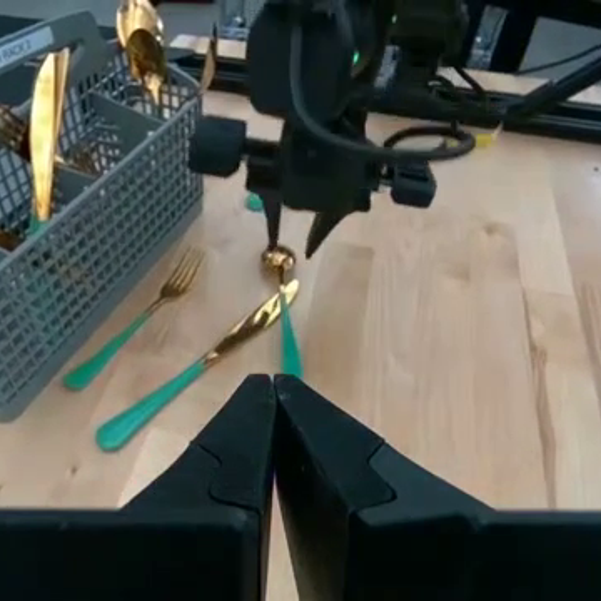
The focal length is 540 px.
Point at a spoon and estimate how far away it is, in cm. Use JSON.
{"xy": [277, 257], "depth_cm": 51.9}
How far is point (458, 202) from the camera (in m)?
0.593
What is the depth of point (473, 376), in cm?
43.4
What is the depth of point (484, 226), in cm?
56.6
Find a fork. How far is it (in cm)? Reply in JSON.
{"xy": [80, 376], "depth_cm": 43.1}
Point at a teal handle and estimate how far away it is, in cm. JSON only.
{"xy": [126, 424], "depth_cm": 40.1}
